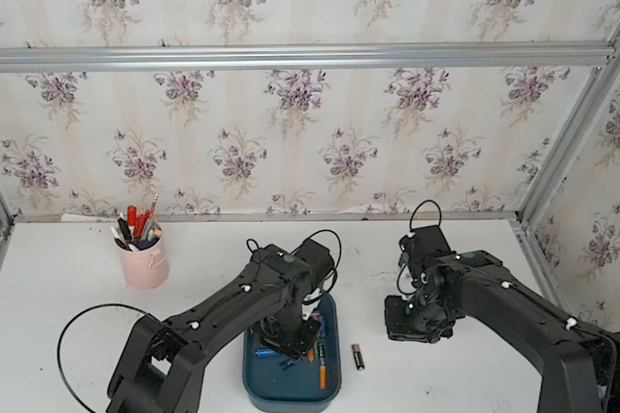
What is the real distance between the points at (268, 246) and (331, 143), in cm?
45.7
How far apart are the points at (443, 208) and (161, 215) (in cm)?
64.5
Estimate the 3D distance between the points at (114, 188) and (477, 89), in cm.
76.4
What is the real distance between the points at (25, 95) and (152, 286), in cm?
43.2
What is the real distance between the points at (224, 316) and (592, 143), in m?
0.861
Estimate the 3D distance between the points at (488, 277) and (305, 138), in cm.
56.8
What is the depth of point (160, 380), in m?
0.637
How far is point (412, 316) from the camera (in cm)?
82.9
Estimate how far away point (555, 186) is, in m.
1.181
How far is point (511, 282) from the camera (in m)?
0.635
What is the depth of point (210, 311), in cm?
65.3
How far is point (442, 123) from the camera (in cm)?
110.3
